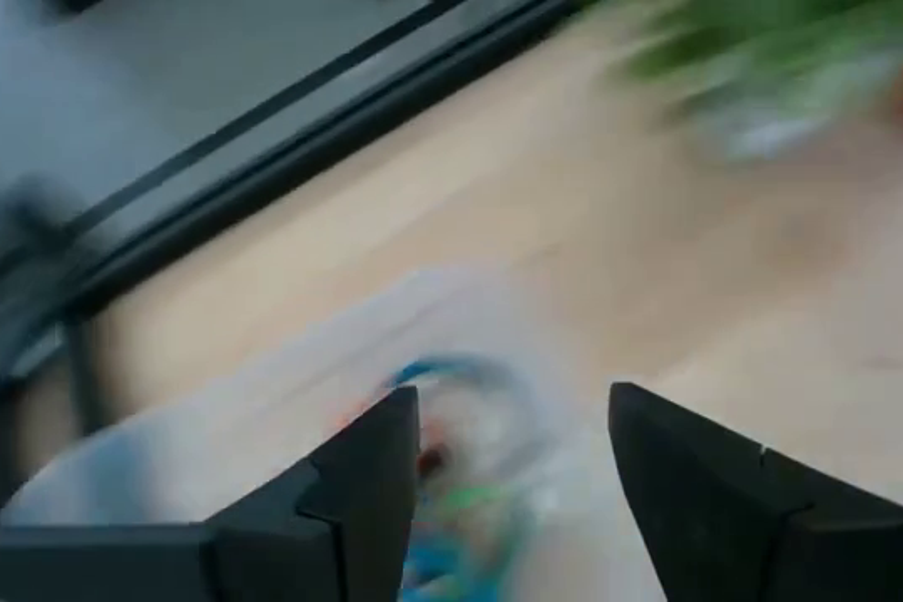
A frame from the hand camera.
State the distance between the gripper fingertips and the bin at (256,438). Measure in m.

~0.207 metres.

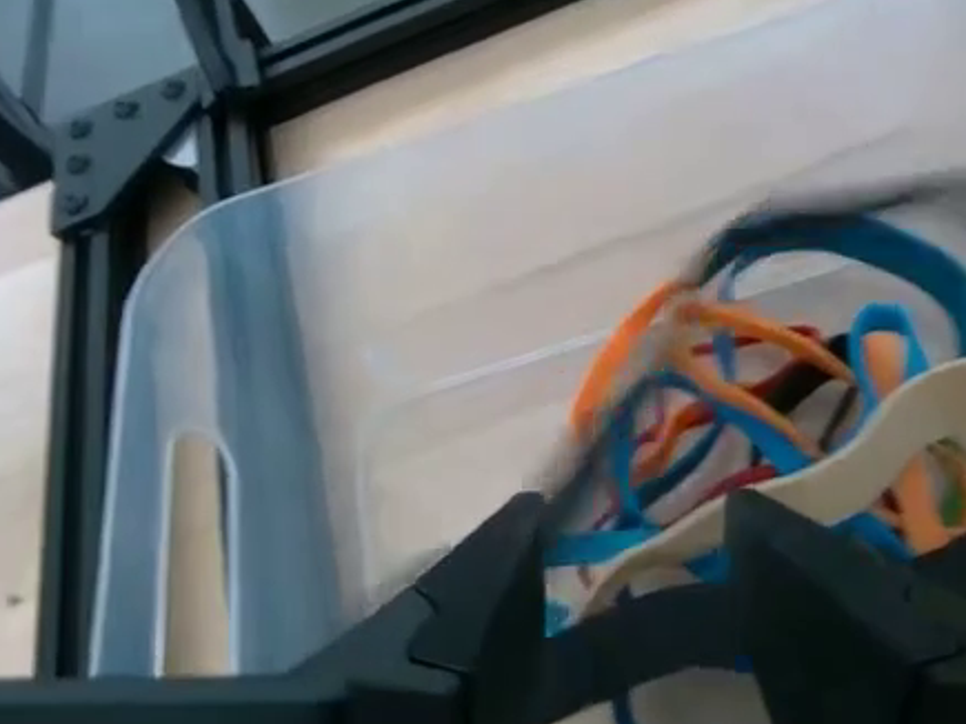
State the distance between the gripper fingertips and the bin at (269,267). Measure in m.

~0.190 metres.

